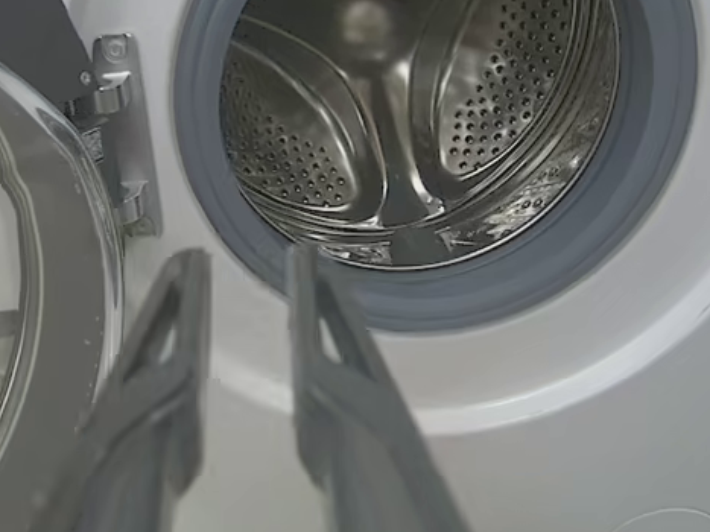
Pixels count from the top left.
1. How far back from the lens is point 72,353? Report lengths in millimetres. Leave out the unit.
383
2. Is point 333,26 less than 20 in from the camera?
No.
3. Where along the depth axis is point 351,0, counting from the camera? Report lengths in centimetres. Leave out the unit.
81.3
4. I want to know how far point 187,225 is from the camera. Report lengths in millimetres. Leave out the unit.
516
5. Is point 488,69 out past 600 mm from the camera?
Yes.
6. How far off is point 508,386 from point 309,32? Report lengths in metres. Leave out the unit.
0.455
